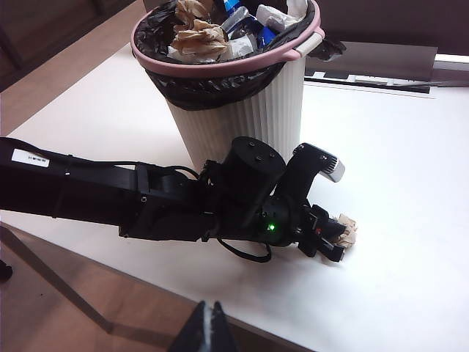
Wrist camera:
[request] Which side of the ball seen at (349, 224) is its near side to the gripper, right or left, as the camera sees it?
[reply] left
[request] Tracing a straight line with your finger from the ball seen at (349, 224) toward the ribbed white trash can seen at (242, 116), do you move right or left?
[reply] left
